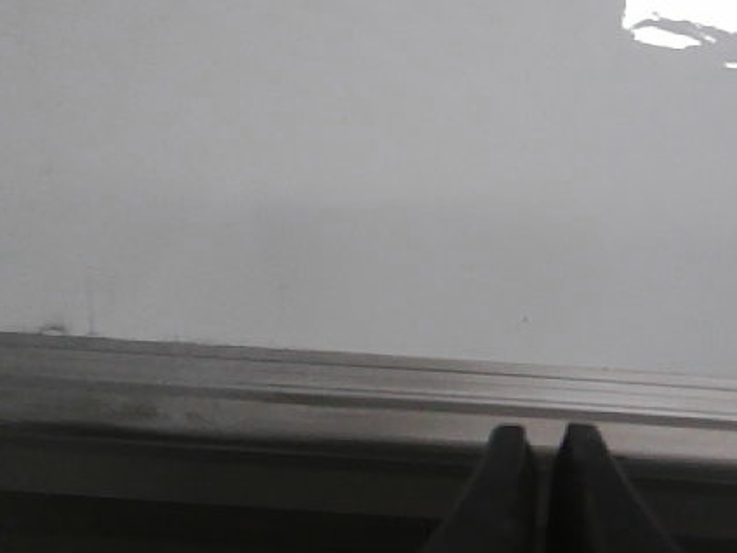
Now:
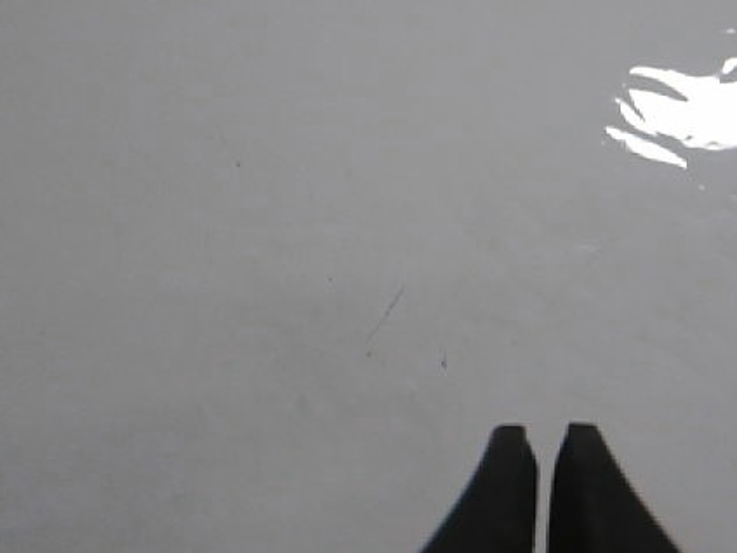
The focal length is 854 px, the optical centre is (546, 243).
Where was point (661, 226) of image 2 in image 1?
out of view
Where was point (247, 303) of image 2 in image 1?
out of view
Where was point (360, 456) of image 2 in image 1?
out of view
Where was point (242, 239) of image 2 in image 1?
out of view
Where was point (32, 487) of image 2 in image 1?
out of view
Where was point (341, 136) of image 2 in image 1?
out of view
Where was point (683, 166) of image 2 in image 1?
out of view
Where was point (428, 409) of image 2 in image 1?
out of view
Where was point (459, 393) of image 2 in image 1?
out of view
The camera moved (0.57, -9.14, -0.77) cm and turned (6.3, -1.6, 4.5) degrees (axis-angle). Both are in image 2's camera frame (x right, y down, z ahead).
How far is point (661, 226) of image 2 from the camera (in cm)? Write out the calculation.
In image 1: out of view, so can't triangulate
Depth by eye ≈ 21.8 cm
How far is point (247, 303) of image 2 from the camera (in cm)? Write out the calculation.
In image 1: out of view, so can't triangulate
Depth by eye ≈ 21.8 cm
